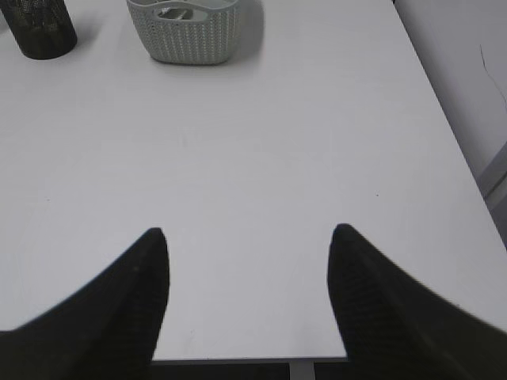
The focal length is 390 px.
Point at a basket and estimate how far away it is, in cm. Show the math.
Location: (187, 32)
Endpoints: (137, 32), (239, 32)
Size in the image = 239 - 137 = 102 px
Real size: about 12.8 cm
Distance from the camera = focal length * real size / size in the image = 390 * 12.8 / 102 = 48.9 cm
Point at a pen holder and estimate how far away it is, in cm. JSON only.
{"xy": [41, 27], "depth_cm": 50.6}
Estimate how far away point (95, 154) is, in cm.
42.7
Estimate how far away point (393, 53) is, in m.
0.545
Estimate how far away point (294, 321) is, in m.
0.323
